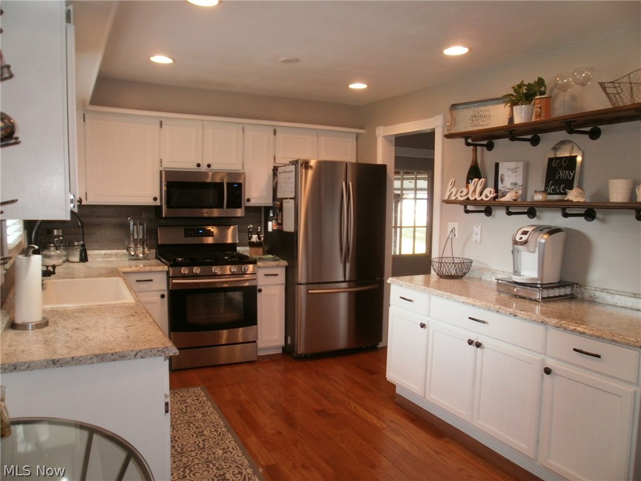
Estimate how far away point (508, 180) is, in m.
3.204
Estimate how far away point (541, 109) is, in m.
2.933
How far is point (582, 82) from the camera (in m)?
2.683
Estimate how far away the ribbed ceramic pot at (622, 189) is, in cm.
257.1
